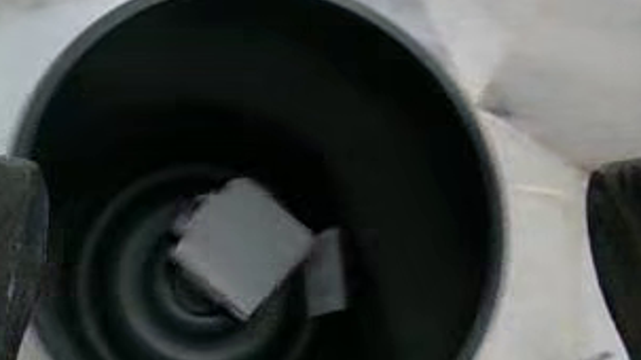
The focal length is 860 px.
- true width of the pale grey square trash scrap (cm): 10
